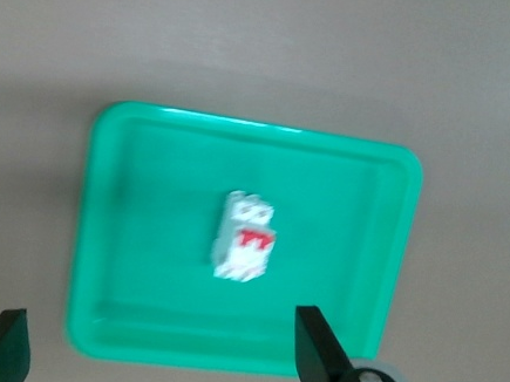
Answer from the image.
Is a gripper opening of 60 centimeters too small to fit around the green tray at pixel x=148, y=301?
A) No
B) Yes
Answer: A) No
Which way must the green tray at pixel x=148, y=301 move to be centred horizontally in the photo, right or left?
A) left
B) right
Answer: B) right
